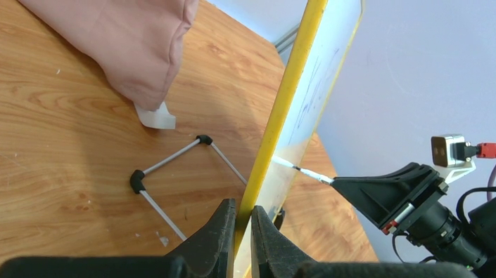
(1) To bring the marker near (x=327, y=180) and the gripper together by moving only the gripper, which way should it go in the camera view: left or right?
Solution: right
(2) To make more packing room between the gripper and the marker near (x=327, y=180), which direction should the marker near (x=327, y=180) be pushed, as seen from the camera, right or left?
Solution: right
